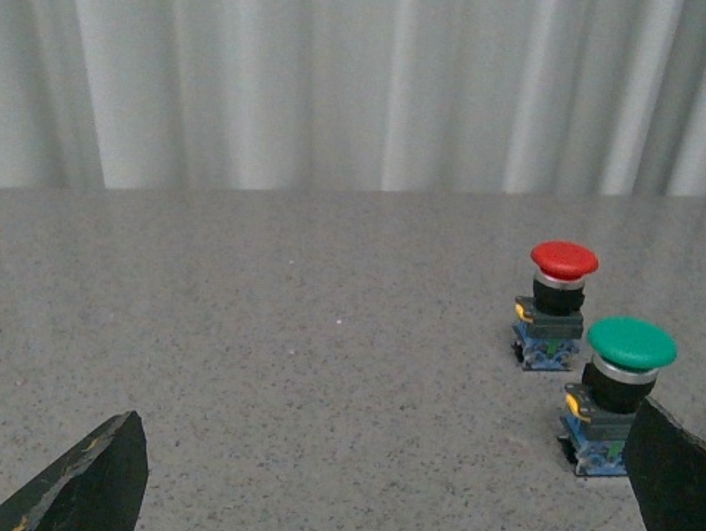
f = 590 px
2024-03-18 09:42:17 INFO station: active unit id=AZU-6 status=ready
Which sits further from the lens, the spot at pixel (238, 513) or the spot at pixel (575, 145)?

the spot at pixel (575, 145)

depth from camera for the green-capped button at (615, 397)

0.276 meters

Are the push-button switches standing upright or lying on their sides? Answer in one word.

Upright

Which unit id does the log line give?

The unit id is AZU-6.

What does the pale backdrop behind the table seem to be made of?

It seems to be made of fabric, hanging in folds like a curtain.

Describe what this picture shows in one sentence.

Two push-button switches, one with a red cap and one with a green cap, stand on a speckled grey surface in front of a pale curtain, with dark gripper fingers at the bottom corners.

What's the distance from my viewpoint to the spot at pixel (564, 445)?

0.314 meters

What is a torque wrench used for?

It is used to tighten a bolt or nut to a specific torque.

